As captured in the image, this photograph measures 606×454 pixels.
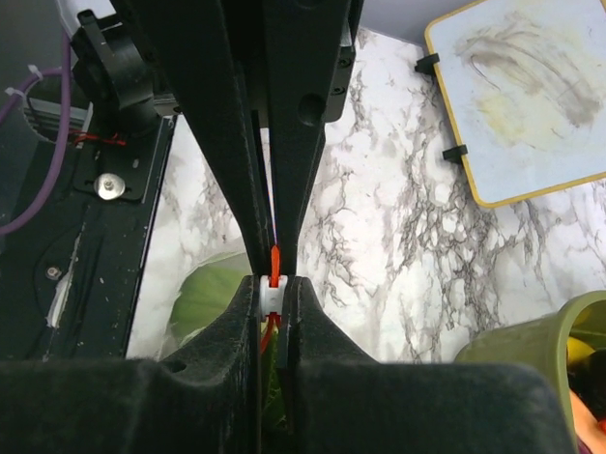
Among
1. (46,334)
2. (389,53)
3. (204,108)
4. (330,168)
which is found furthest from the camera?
(389,53)

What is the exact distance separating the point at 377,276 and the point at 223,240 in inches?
7.19

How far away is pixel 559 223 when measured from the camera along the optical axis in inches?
24.04

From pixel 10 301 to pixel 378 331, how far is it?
36.6 cm

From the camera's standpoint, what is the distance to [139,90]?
359 mm

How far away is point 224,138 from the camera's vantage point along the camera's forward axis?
0.122m

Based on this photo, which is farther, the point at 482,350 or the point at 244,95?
the point at 482,350

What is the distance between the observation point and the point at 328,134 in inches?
21.25

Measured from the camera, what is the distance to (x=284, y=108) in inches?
4.66

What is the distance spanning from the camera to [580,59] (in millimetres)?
520

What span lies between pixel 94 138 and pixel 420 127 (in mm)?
418

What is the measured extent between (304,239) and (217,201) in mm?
107

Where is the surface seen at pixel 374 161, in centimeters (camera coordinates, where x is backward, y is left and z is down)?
(-54.7, -9.3, -8.5)

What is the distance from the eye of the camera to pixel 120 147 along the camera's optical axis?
0.445 metres

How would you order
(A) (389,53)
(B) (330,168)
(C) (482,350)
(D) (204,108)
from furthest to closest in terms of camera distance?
(A) (389,53)
(B) (330,168)
(C) (482,350)
(D) (204,108)

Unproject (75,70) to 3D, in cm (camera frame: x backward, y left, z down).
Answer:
(-36.6, 20.0, -13.8)

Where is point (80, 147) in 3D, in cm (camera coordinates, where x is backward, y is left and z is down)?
(-43.6, 23.4, -8.4)

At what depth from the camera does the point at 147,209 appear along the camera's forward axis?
17.18 inches

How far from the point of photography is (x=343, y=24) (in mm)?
103

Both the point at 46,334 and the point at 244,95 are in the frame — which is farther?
the point at 46,334

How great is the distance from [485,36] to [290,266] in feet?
1.886

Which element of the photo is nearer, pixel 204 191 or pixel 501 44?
pixel 204 191

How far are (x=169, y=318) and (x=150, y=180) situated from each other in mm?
148
